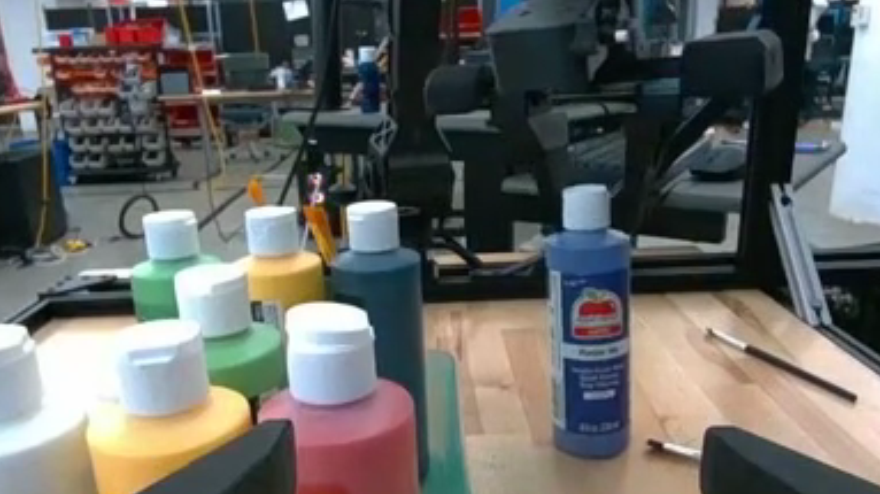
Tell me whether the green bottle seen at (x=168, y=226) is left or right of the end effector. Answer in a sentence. In the photo, the green bottle seen at (x=168, y=226) is found to the left of the gripper.
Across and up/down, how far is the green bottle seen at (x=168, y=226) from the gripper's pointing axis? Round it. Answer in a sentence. To center the green bottle seen at (x=168, y=226) on the tool axis, the gripper moves 0.15 meters left and 0.03 meters down.
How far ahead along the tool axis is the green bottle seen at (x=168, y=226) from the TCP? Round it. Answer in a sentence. Along the tool axis, the green bottle seen at (x=168, y=226) sits beyond the tool tip by 0.30 meters.
